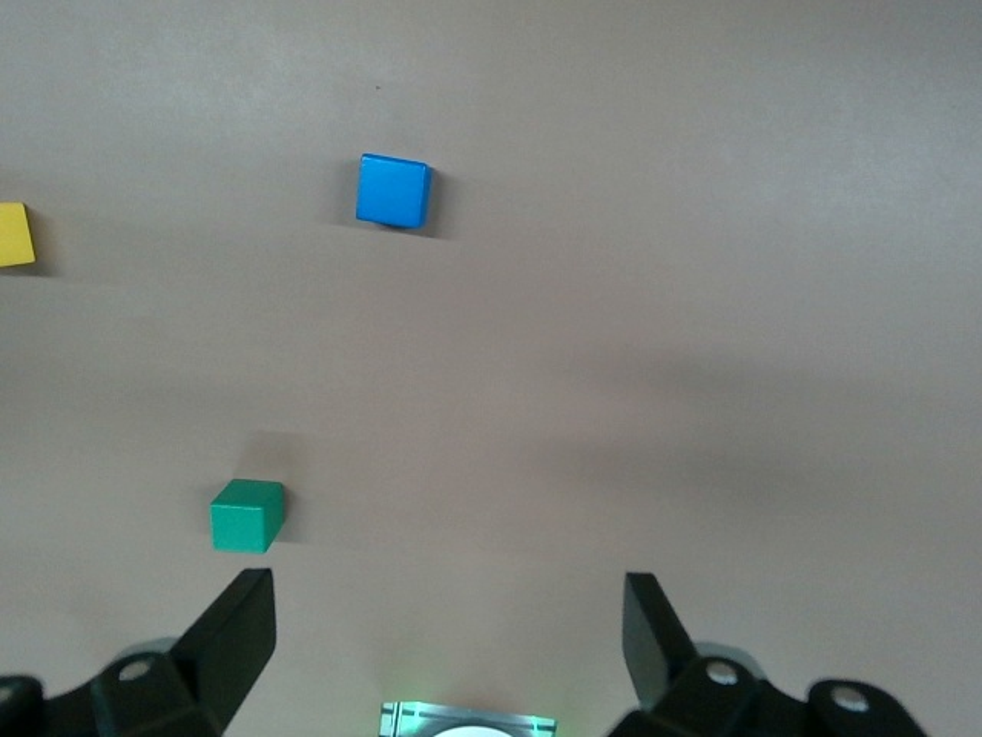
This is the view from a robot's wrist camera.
**Question:** Is the tool tip left of the blue block at (393,185)?
[A] No
[B] Yes
**Answer:** A

**Question:** Does the green cube lie on the left-hand or right-hand side of the gripper?
[A] right
[B] left
**Answer:** B

**Question:** How much does the wrist need to advance for the fingertips to be even with the green cube?
[A] 0.543 m
[B] 0.364 m
**Answer:** B

**Question:** Compute the distance along the gripper's forward axis from the finger tips to the blue block at (393,185).
[A] 0.602 m
[B] 0.163 m
[C] 0.085 m
[D] 0.313 m
**Answer:** D

